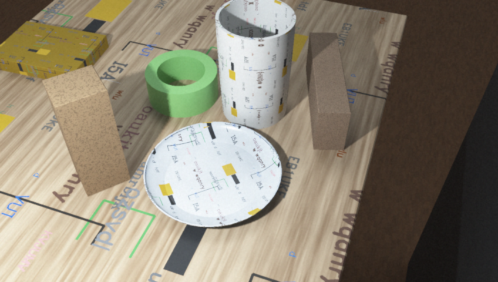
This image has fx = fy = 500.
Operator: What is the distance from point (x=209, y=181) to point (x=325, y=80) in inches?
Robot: 8.8 inches
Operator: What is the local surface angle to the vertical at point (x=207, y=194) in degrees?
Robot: 90 deg
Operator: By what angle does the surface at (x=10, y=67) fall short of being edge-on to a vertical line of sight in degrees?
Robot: 0 deg
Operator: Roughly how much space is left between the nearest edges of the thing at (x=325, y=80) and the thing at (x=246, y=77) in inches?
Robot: 1.4 inches
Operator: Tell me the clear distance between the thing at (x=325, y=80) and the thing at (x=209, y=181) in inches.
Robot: 2.4 inches
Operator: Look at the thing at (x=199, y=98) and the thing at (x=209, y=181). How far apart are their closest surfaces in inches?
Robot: 1.5 inches
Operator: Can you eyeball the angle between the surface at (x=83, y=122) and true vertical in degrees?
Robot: 0 deg
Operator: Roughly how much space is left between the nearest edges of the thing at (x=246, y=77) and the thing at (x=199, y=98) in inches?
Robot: 0.4 inches
